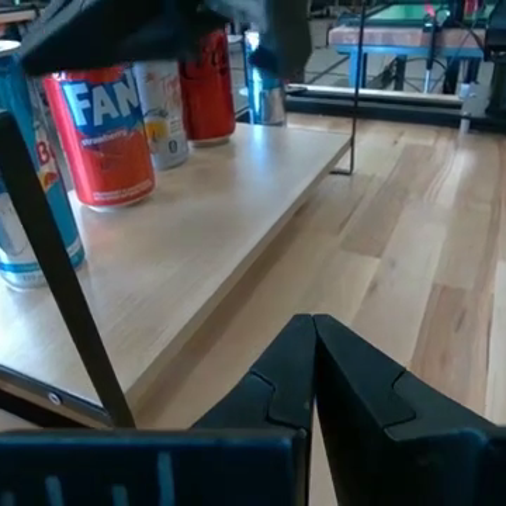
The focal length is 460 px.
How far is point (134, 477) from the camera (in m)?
0.04
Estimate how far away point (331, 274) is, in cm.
36.2
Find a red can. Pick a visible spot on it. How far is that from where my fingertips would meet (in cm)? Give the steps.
Where the fingertips would meet: pixel (315, 337), depth: about 11.0 cm
Red can: pixel (93, 96), depth: about 32.0 cm
Forward = object depth - fingertip depth = 32.0 - 11.0 = 21.0 cm
Right of the fingertips: about -13.7 cm
Down from the fingertips: about -13.3 cm
Distance = sqrt(forward^2 + right^2 + down^2) = sqrt(21.0^2 + (-13.7)^2 + (-13.3)^2) = 28.4 cm
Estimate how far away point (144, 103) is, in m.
0.40
